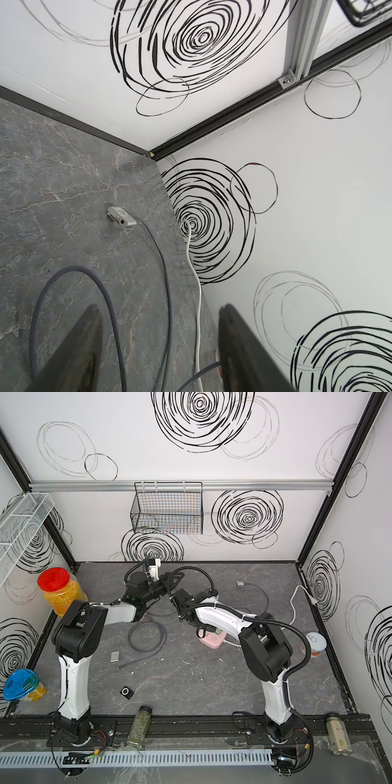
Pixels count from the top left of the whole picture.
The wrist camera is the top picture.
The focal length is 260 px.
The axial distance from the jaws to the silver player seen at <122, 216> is two hundred fifty-four millimetres.
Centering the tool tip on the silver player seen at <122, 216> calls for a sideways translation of fifty-eight millimetres to the left.
